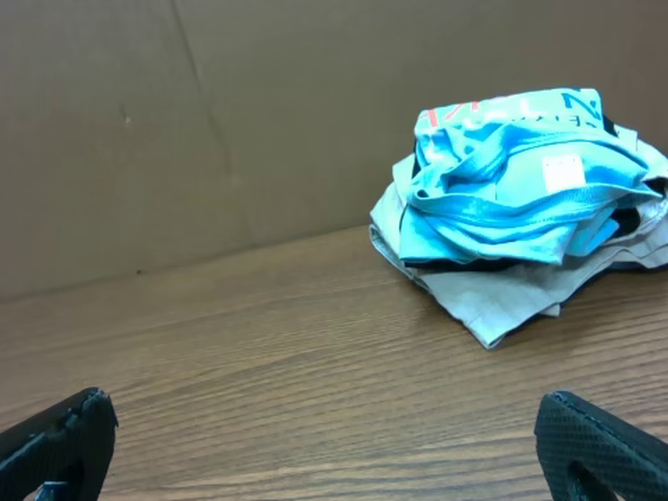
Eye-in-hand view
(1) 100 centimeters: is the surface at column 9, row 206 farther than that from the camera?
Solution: nope
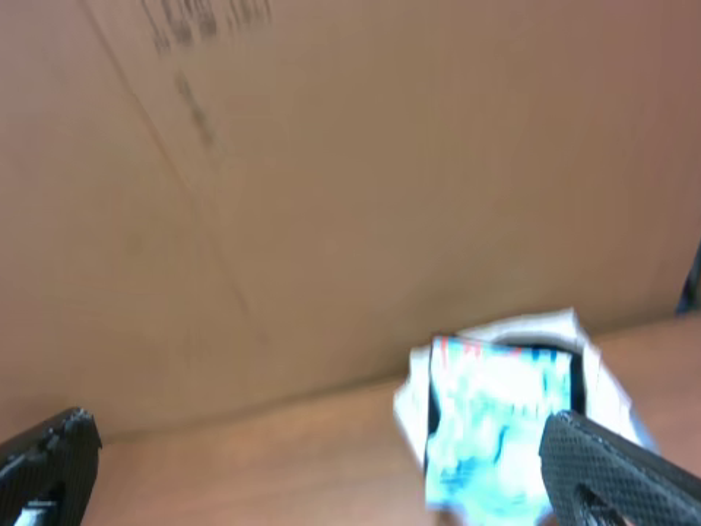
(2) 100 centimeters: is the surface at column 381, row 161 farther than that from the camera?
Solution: nope
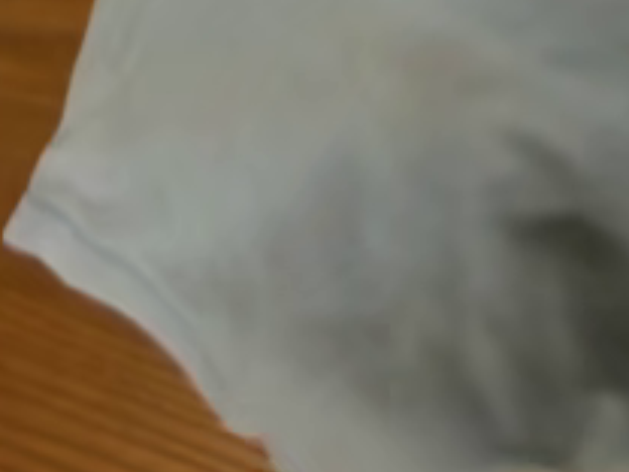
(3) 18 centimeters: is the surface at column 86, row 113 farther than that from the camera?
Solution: yep
